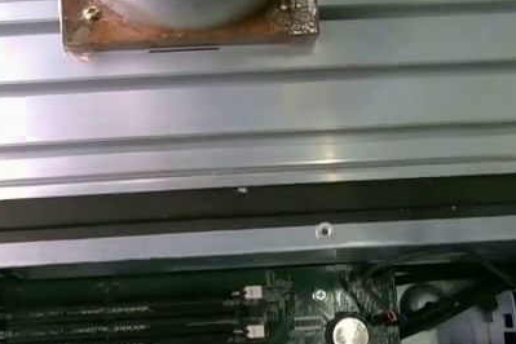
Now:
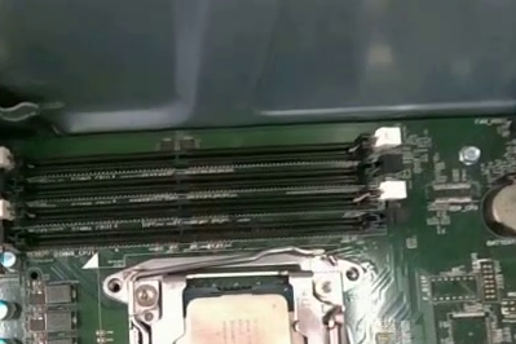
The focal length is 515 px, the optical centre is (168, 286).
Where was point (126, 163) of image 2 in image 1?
[69, 304]
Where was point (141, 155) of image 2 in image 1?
[80, 299]
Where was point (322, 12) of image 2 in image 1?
hidden
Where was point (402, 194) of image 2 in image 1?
[262, 334]
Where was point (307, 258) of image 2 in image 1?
out of view
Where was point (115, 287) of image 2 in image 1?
out of view
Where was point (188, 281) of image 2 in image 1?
out of view
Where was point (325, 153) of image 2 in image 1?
[213, 296]
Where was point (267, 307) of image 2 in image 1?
out of view
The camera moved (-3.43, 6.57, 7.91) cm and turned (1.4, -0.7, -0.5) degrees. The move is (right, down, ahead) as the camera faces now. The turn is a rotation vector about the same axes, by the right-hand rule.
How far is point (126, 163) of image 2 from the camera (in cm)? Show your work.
In image 1: (69, 304)
Lens distortion: small
Corrected for the turn = (69, 304) rotated by (-1.4, 0.7, 0.5) degrees = (75, 316)
Disparity in y = 316 - 163 = 153 px
Pixels from centre = 316 - 286 = 30 px
Depth = (focal length * move down - pixels from centre * move ahead) / disparity = (515 * 6.57 - 30 * 7.91) / 153 = (3383.55 - 237.3) / 153 = 3146.25 / 153 = 20.6 cm
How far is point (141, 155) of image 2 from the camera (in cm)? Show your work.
In image 1: (80, 299)
Lens distortion: small
Corrected for the turn = (80, 299) rotated by (-1.4, 0.7, 0.5) degrees = (86, 311)
Disparity in y = 311 - 155 = 156 px
Pixels from centre = 311 - 286 = 25 px
Depth = (focal length * move down - pixels from centre * move ahead) / disparity = (515 * 6.57 - 25 * 7.91) / 156 = (3383.55 - 197.75) / 156 = 3185.8 / 156 = 20.4 cm
